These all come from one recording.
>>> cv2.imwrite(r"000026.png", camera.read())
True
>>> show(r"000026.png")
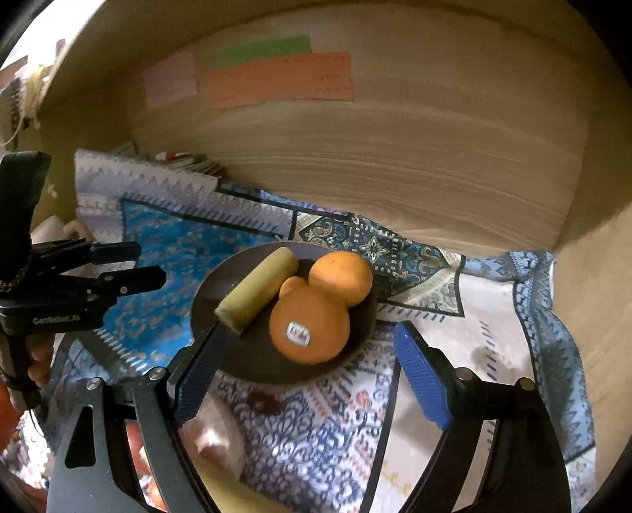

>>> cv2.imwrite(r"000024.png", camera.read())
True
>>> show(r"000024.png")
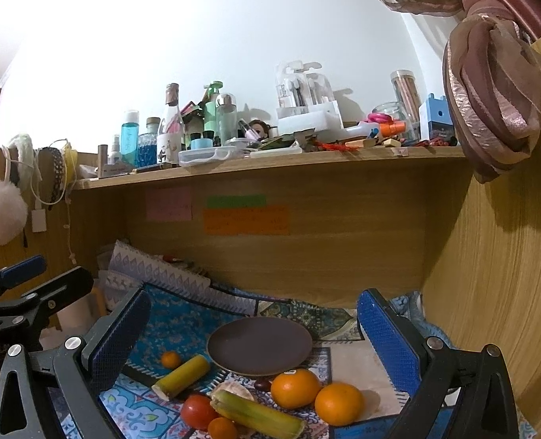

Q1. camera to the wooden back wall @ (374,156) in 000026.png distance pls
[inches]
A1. 10.6

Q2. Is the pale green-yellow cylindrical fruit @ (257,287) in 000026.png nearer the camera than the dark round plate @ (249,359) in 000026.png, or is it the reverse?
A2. dark round plate

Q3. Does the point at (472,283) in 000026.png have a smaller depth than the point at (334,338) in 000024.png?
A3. yes

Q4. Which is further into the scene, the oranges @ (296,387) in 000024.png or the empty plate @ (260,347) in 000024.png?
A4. empty plate

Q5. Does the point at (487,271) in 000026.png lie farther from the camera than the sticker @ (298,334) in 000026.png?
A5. yes

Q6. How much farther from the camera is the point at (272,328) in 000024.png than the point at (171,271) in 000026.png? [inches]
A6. 6.7

